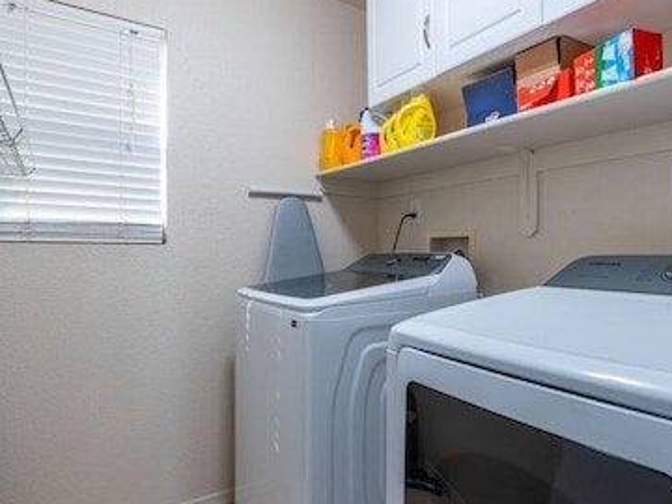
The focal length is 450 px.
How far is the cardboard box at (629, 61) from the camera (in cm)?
116.7
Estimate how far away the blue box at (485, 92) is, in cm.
166.1
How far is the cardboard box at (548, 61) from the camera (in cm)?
141.4
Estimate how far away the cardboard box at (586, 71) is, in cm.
126.9
